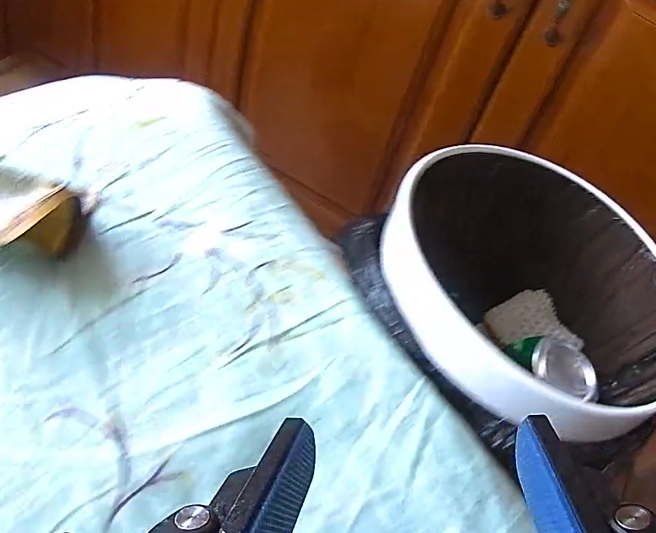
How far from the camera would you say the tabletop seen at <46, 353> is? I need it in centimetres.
Somewhere near 17.8 centimetres.
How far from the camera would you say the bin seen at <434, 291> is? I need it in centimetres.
Somewhere near 20.0 centimetres.
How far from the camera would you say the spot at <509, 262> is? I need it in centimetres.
Somewhere near 35.1 centimetres.
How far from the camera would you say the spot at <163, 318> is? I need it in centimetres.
Somewhere near 20.1 centimetres.
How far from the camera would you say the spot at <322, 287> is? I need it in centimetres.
Somewhere near 22.3 centimetres.
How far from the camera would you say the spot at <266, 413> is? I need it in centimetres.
Somewhere near 18.1 centimetres.
